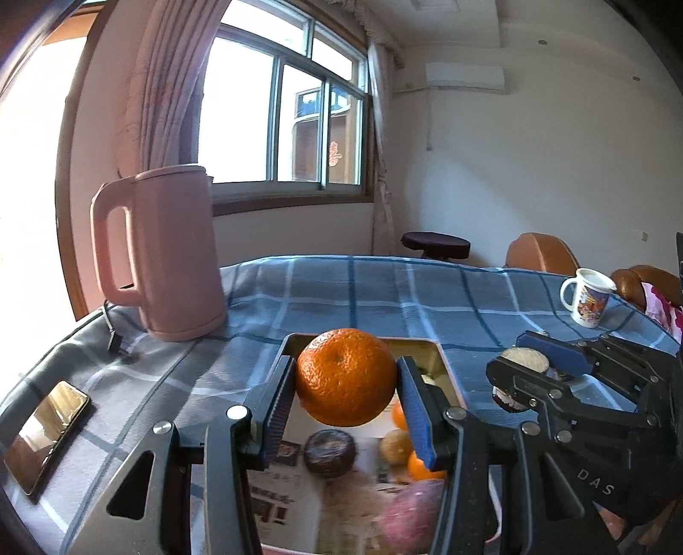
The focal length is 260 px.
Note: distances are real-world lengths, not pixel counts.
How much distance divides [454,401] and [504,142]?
2.663 metres

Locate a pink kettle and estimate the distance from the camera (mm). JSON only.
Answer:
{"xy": [164, 255], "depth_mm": 271}

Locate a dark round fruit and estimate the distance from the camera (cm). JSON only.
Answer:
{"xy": [330, 451], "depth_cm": 15.2}

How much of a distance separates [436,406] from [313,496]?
123mm

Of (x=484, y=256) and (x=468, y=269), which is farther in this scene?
(x=484, y=256)

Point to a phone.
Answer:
(42,431)

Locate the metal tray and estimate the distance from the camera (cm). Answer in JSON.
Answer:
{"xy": [440, 362], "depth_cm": 22.5}

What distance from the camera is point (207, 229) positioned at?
31.9 cm

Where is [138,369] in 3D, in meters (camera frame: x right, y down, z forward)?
(-0.242, 0.088, 0.230)

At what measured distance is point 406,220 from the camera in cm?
262.3

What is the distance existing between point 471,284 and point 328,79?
6.381 feet

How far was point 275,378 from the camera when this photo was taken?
0.318ft

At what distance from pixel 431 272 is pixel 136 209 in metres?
0.468

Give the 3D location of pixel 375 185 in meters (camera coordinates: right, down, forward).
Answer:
(0.302, -1.045, 2.363)

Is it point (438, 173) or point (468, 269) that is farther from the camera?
point (438, 173)

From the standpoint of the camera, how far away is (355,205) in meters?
2.159

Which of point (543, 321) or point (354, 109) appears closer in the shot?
point (543, 321)

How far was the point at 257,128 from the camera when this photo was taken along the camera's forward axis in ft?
3.988

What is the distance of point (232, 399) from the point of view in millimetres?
216

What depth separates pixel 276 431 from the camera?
8.0 centimetres

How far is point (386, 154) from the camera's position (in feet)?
7.362

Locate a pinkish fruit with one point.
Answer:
(408, 518)
